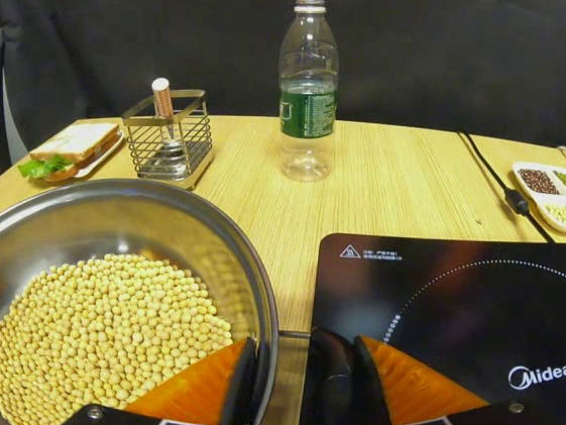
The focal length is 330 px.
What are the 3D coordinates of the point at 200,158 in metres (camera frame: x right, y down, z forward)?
(-0.102, -0.074, 0.389)

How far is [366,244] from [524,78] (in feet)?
1.78

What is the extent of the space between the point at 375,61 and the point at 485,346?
0.52 m

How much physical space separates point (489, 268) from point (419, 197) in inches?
6.47

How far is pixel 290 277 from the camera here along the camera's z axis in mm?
262

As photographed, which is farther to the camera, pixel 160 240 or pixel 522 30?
pixel 522 30

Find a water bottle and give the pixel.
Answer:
(307,95)

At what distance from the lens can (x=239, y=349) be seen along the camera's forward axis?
0.434 ft

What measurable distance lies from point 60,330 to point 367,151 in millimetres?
432

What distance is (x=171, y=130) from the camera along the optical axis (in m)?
0.33

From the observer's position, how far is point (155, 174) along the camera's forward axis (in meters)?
0.36

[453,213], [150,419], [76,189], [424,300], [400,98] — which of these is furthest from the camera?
[400,98]

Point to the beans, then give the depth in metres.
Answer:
[106,333], 0.190 metres

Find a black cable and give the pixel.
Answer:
[516, 199]

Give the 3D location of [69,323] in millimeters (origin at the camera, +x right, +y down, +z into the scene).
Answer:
(-160, 94, 190)

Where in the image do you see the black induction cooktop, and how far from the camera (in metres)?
[490, 318], 0.163 metres

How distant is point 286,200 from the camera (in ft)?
1.15

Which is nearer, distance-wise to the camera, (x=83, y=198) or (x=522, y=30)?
(x=83, y=198)

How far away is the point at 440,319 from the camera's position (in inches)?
6.67

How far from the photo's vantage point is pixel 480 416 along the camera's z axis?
0.06 metres

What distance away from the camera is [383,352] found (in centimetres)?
12.4
